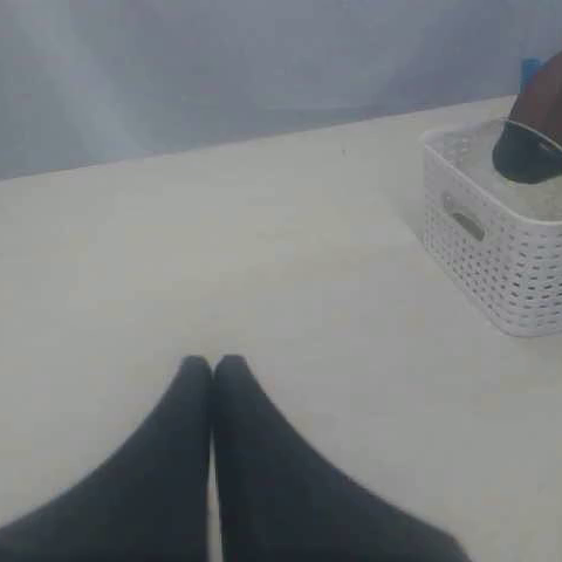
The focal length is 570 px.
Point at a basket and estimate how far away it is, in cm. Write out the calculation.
Location: (513, 253)
Endpoints: (506, 120), (506, 331)
Size in the image = 331 − 120 = 211 px
Actual size ≈ 13.9 cm
Depth = focal length × actual size / size in the image = 570 × 13.9 / 211 = 37.5 cm
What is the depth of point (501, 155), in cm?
38.3
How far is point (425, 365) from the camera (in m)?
0.356
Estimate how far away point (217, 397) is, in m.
0.094
